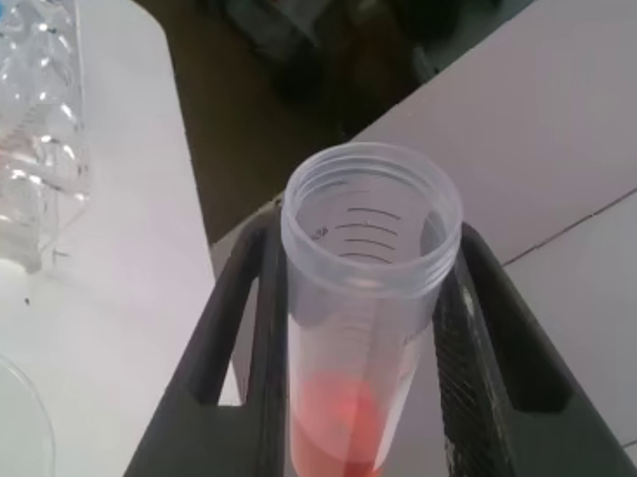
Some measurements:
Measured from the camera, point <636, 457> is 89 centimeters away.
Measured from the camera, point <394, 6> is 345 centimeters away.
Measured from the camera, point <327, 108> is 362 centimeters away.
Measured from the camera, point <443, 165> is 117 centimeters away.
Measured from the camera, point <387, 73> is 349 centimeters away.
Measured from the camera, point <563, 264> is 109 centimeters away.
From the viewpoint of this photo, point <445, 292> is 11 centimeters away.
